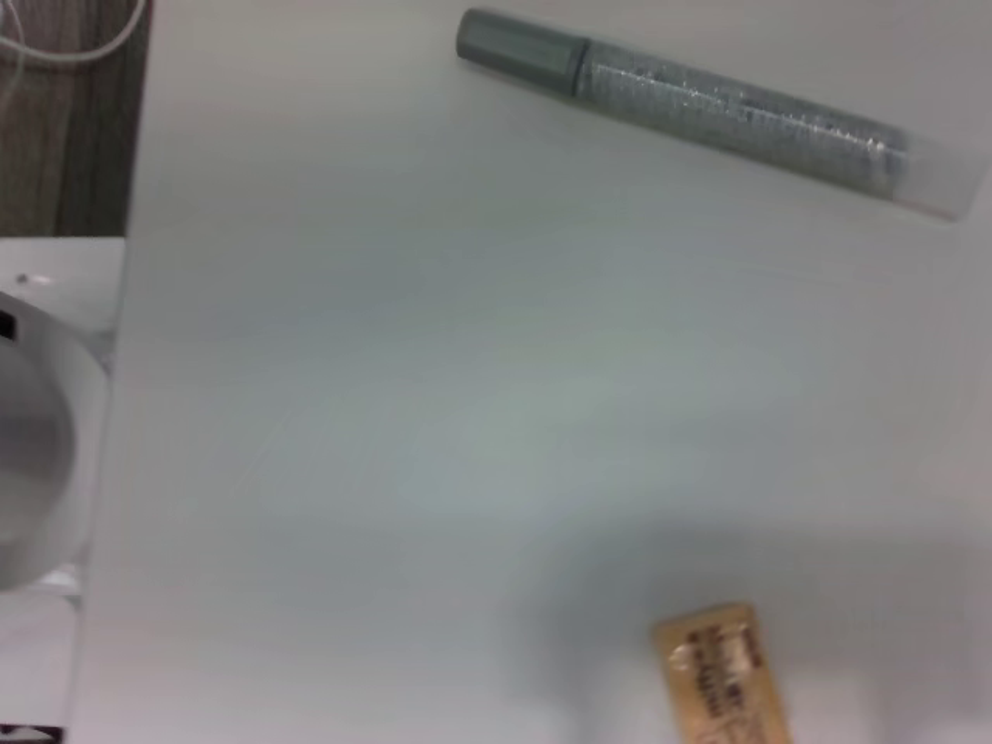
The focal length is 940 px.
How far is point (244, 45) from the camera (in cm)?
25.3
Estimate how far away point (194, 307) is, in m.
0.239
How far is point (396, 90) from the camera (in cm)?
24.6
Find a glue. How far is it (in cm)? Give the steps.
Pixel: (713, 109)
Opposite edges: (705, 145), (725, 77)
Size in pixels = √((725 - 705)² + (145 - 77)²) = 71 px
Real size ≈ 1.6 cm
Depth = focal length × real size / size in pixels = 940 × 1.6 / 71 = 21.2 cm
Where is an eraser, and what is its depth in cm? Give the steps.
Pixel: (721, 675)
Opposite edges: (672, 696), (769, 670)
Size in pixels = √((769 - 672)² + (696 - 670)²) = 100 px
Real size ≈ 2.2 cm
Depth = focal length × real size / size in pixels = 940 × 2.2 / 100 = 20.7 cm
